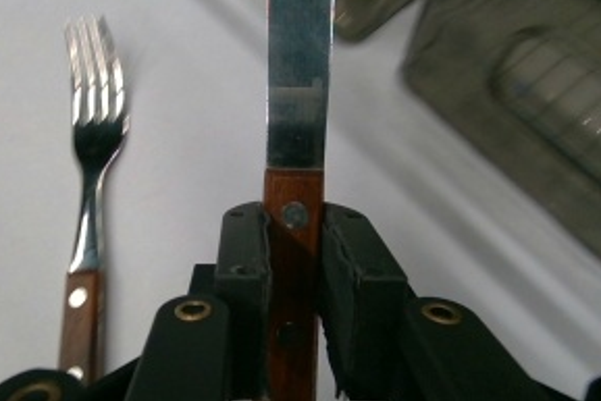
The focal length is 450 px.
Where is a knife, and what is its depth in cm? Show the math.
Position in the image: (304, 117)
Endpoints: (266, 204), (322, 206)
Size in pixels = sqrt((322 - 266)^2 + (206 - 204)^2) = 56 px
Actual size: about 1.1 cm
Depth = focal length * actual size / size in pixels = 450 * 1.1 / 56 = 8.8 cm
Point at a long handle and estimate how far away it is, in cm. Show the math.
Position in the image: (82, 356)
Endpoints: (63, 325), (103, 327)
Size in pixels = sqrt((103 - 63)^2 + (327 - 325)^2) = 40 px
Actual size: about 1.4 cm
Depth = focal length * actual size / size in pixels = 450 * 1.4 / 40 = 15.8 cm
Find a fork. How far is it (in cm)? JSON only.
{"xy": [100, 115], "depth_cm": 19.3}
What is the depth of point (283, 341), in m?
0.09
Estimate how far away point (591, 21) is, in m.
0.10
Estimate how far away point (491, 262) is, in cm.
15.5
